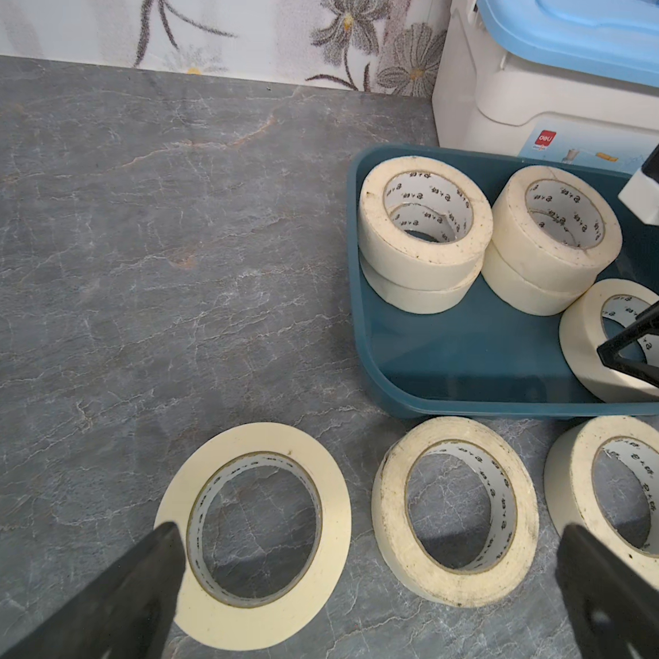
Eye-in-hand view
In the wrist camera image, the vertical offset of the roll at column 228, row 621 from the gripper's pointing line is 14.2 cm down.
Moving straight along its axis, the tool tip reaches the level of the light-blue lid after 33.5 cm.
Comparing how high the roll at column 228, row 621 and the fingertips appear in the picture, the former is lower.
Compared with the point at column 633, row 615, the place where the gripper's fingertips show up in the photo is higher.
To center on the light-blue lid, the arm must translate right.
